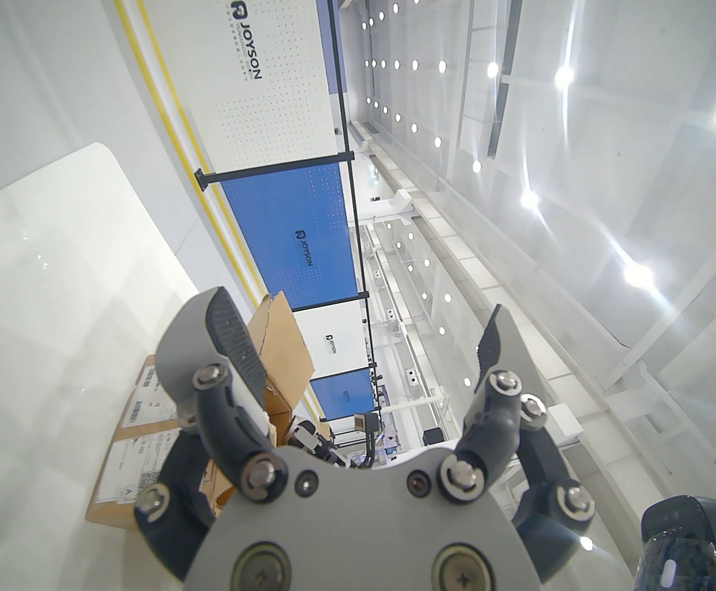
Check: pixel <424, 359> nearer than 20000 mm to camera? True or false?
true
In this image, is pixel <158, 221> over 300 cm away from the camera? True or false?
false
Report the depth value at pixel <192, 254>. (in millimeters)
about 1710 mm
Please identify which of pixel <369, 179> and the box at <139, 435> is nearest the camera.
the box at <139, 435>
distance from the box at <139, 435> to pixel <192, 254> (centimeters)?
about 167 cm
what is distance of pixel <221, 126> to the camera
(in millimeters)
about 1816 mm
